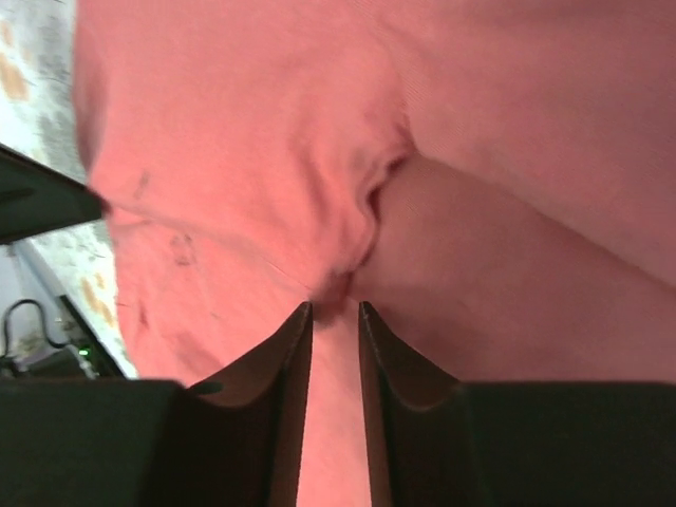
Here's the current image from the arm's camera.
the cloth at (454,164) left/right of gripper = Right
